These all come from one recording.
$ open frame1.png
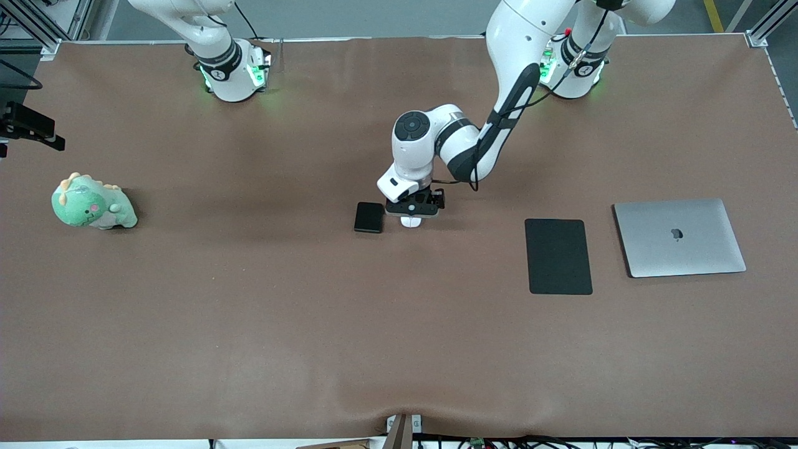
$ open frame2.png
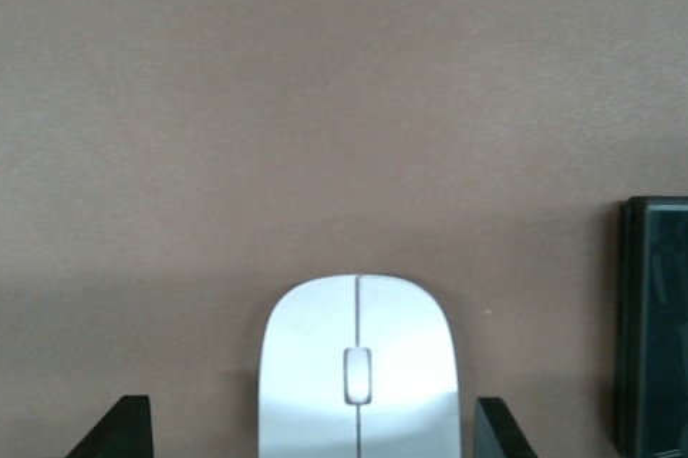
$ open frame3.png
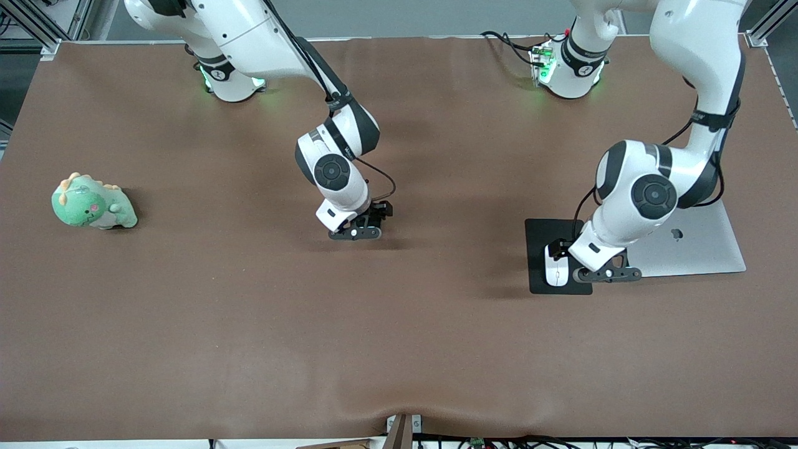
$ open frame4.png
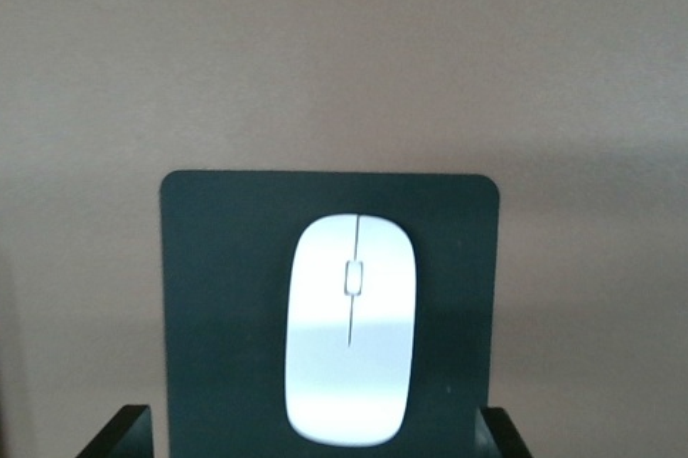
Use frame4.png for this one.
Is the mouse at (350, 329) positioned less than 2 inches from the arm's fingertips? Nope
